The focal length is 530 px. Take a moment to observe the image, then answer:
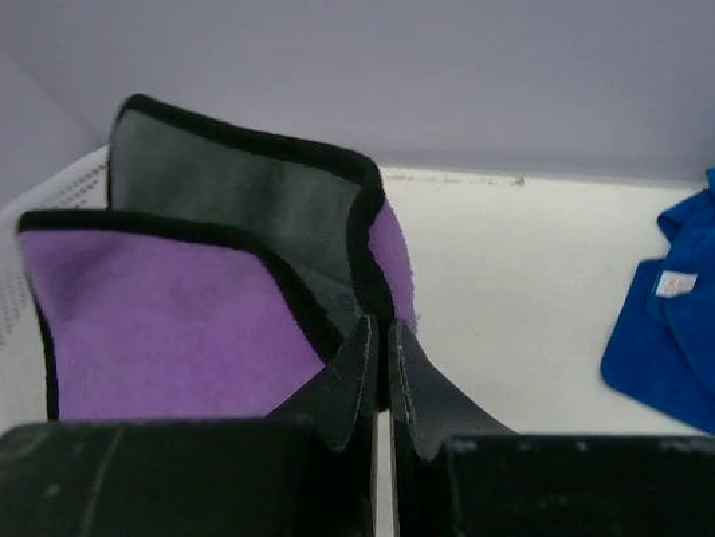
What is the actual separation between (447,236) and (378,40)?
23.6 centimetres

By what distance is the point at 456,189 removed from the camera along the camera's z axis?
66.8 centimetres

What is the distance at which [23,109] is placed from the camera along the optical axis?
78.7cm

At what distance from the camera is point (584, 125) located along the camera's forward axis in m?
0.57

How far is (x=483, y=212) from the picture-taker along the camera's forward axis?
64.2cm

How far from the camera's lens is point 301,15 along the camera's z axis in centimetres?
54.2

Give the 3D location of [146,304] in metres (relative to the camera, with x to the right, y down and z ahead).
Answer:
(-0.093, 0.016, 0.239)

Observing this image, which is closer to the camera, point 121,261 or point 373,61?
point 121,261

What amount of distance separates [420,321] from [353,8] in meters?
0.34

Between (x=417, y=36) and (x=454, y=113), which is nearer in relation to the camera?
(x=417, y=36)

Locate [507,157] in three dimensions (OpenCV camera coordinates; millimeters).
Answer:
(188, -138, 648)

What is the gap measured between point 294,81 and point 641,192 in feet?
1.42

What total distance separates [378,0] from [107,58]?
40.2 cm

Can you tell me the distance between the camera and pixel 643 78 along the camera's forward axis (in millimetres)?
489

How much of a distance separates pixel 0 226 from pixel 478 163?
2.102ft

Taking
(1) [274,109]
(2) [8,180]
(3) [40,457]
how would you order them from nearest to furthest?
(3) [40,457] < (1) [274,109] < (2) [8,180]

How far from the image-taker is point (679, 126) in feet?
1.73

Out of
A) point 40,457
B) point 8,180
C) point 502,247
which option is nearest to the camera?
point 40,457

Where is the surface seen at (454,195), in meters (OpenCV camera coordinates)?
(0.123, -0.093, 0.666)

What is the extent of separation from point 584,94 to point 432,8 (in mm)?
179

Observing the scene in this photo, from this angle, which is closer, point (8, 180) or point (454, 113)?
point (454, 113)

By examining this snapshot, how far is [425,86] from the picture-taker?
1.910ft

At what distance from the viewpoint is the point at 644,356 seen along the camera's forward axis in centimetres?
51.1
